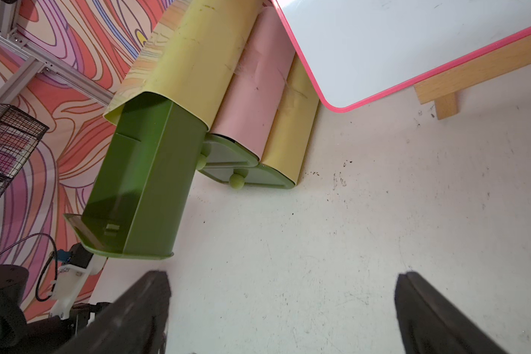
How far forward must the end effector still travel before its fingertips come level with the wooden stand @ (x=504, y=57)?
a. 7.4 cm b. 16.2 cm
-> b. 16.2 cm
Could you work out how far sideways the hand needs to shift to line up with the wooden stand @ (x=504, y=57)?
a. 18.6 cm to the left b. 18.6 cm to the right
-> b. 18.6 cm to the right
Using the camera on the wrist, should the hand be nudged up or down to point right at the wooden stand @ (x=504, y=57)?
a. down b. up
-> b. up
